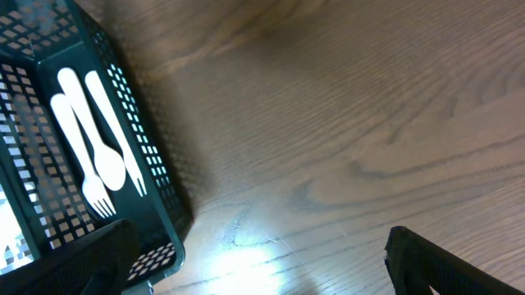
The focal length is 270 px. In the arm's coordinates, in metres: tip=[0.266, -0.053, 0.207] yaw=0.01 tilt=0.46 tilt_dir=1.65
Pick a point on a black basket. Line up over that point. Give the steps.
Black basket: pixel (53, 38)
Where the gripper would land: (267, 181)
Gap right in the image ≈ -0.243 m
Gap up in the image ≈ 0.163 m
Image right, in the arm's axes = (cos(yaw), sin(yaw)) = (cos(0.01), sin(0.01)) = (1.000, 0.010)
Image up, in the arm's axes = (-sin(yaw), cos(yaw)) = (-0.010, 1.000)
Move = gap right × image right + gap up × image up = -0.243 × (1.000, 0.010) + 0.163 × (-0.010, 1.000) = (-0.245, 0.161) m
Goal = tip + move = (0.266, -0.053) + (-0.245, 0.161) = (0.021, 0.108) m
Distance to move = √((-0.245)² + 0.161²) = 0.293 m
Lined up to begin with (within 0.02 m)? 0.293 ≥ 0.02, so no
